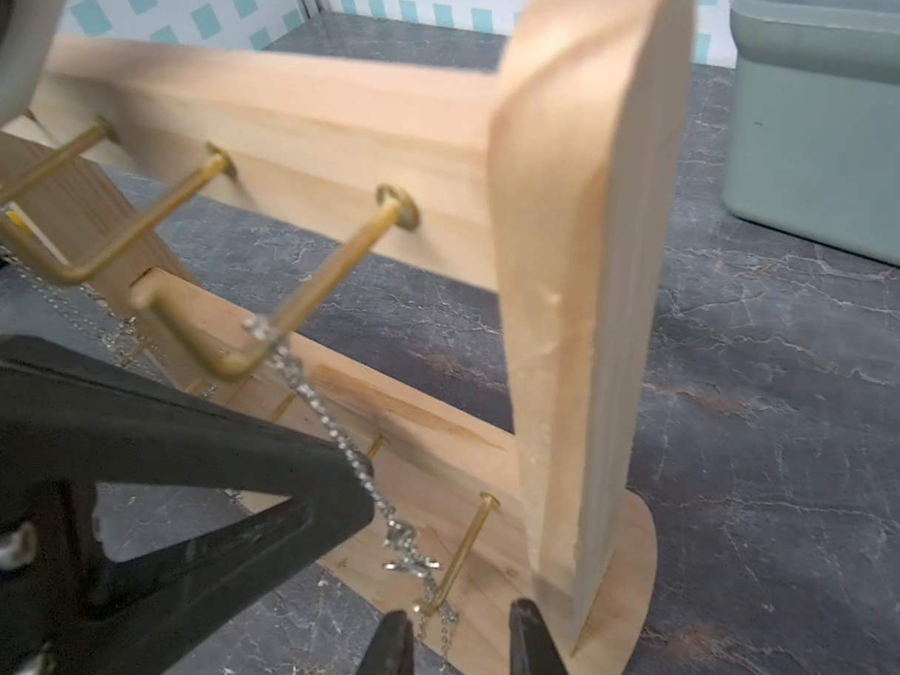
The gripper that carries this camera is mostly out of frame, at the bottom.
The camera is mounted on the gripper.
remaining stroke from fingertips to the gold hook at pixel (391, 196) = 7 mm.
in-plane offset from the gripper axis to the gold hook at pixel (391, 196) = 9 mm left / 77 mm up.
